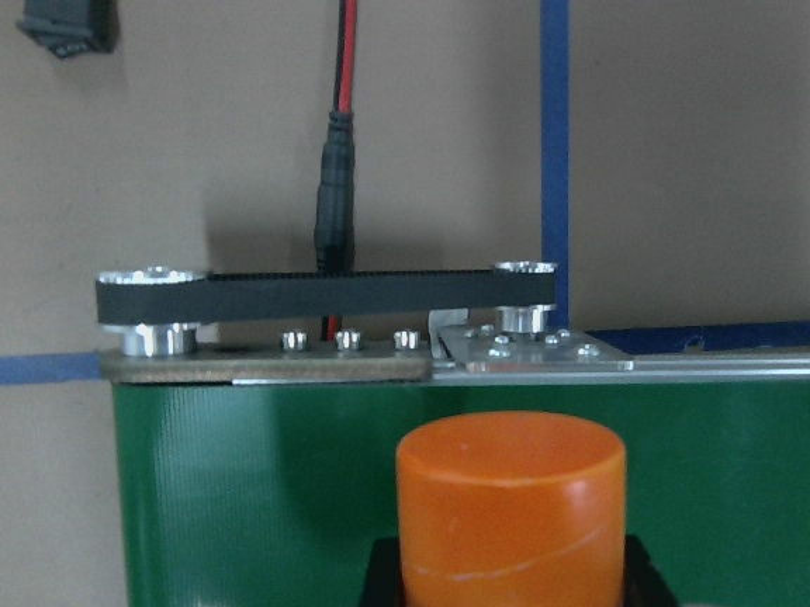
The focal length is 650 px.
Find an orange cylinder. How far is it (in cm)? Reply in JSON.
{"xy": [511, 498], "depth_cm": 11.6}
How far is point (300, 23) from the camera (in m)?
0.212
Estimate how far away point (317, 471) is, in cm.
16.3
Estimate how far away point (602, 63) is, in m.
0.226
